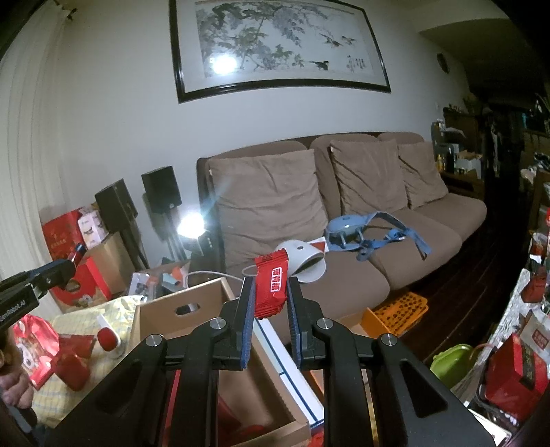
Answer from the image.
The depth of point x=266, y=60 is 1.05 metres.
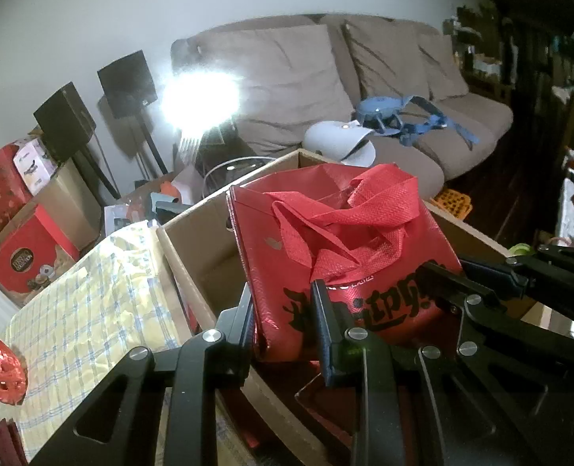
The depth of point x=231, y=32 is 0.65 metres.
